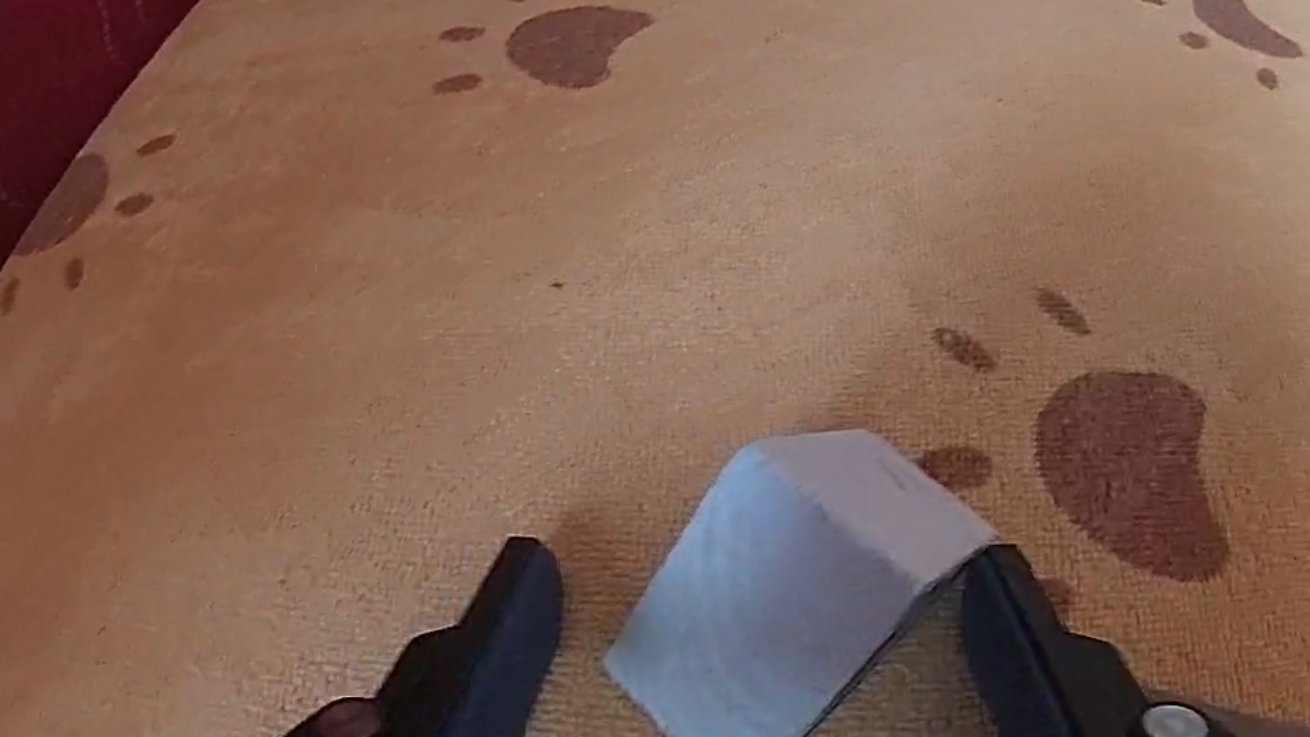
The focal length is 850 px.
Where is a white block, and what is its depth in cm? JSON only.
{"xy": [812, 548], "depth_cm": 10.0}
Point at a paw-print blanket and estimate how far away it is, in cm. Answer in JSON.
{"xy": [1285, 282], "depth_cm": 16.7}
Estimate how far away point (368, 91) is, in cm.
20.3
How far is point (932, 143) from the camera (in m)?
0.190
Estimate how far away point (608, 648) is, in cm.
11.7
